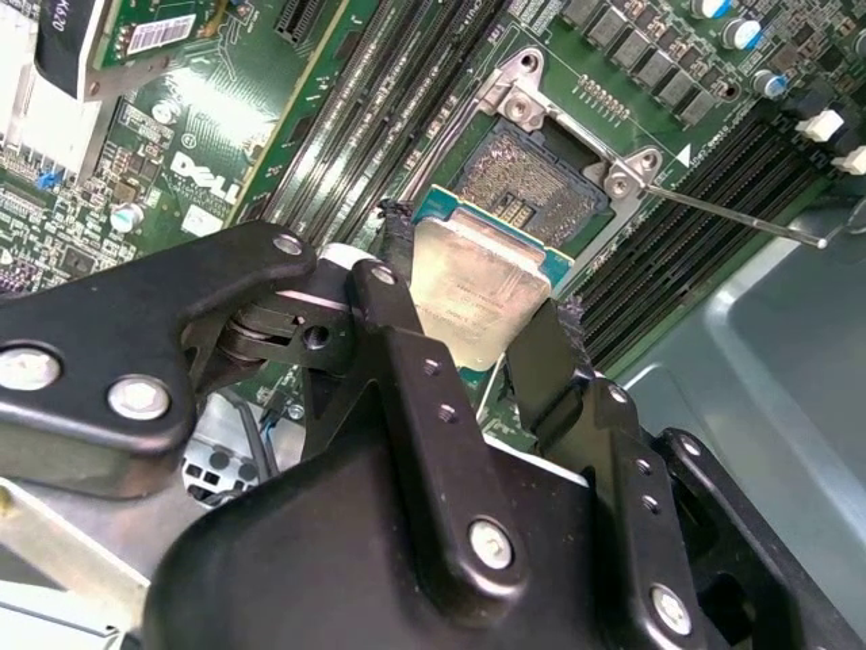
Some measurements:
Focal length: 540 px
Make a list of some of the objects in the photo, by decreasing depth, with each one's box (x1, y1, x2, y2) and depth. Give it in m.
cylindrical capacitor: [110, 203, 145, 234]; 0.197 m
black RAM slot: [579, 108, 825, 370]; 0.191 m
cylindrical capacitor: [152, 100, 181, 126]; 0.181 m
white plastic connector: [834, 146, 866, 176]; 0.172 m
cylindrical capacitor: [752, 69, 789, 100]; 0.169 m
green computer motherboard: [0, 0, 866, 372]; 0.167 m
white plastic connector: [797, 110, 844, 142]; 0.166 m
cylindrical capacitor: [721, 18, 762, 50]; 0.161 m
green expansion card: [97, 0, 229, 68]; 0.116 m

